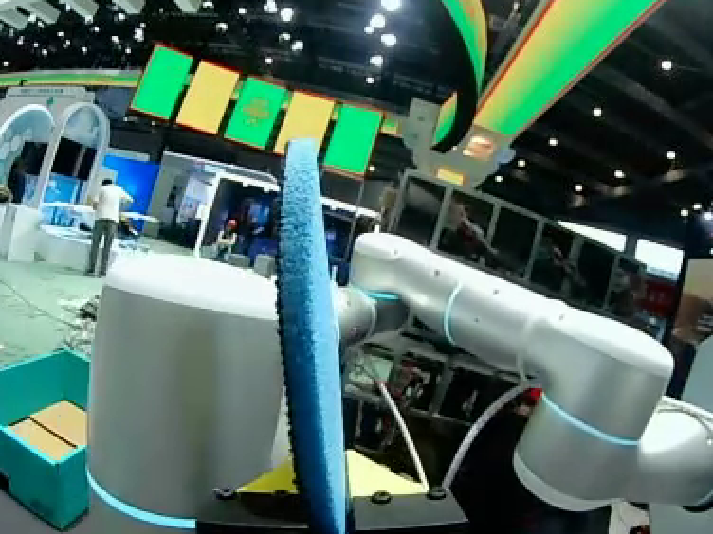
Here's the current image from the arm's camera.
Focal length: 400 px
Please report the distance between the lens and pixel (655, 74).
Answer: In camera coordinates, pixel (655, 74) has a depth of 419.0 centimeters.
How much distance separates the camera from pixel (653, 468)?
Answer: Pixel (653, 468) has a depth from the camera of 28.3 centimeters.
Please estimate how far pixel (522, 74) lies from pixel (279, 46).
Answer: The actual distance between pixel (522, 74) and pixel (279, 46) is close to 449.2 centimeters.
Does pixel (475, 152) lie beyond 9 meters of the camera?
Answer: No
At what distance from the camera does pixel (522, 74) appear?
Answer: The range from the camera to pixel (522, 74) is 508.7 centimeters.
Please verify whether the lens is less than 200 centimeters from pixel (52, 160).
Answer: No
